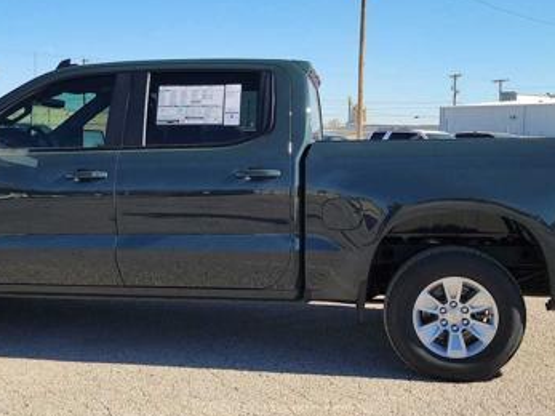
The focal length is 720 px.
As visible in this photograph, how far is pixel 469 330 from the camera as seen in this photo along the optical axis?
14.6ft

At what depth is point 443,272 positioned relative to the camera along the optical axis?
4.46 m

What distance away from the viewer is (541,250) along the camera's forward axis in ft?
14.8

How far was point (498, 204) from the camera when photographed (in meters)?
4.38

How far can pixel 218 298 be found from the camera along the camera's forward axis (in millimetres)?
4707

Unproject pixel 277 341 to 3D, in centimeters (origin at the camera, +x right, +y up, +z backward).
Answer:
(0, -96, -521)

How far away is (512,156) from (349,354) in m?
1.67

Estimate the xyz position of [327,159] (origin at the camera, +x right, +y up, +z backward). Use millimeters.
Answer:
(302, 302, -4514)

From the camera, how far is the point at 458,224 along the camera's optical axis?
4.64 m

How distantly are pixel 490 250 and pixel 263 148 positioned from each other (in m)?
1.62

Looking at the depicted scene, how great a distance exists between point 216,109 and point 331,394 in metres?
1.93

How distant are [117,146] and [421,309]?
220cm

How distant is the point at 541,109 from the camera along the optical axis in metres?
57.2

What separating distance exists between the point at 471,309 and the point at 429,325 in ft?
0.86

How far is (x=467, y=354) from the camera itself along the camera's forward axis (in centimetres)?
445

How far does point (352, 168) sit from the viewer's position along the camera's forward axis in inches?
176

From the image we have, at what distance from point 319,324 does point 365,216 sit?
5.03 ft

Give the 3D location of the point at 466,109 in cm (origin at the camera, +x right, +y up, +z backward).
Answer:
(1680, 882, -6659)
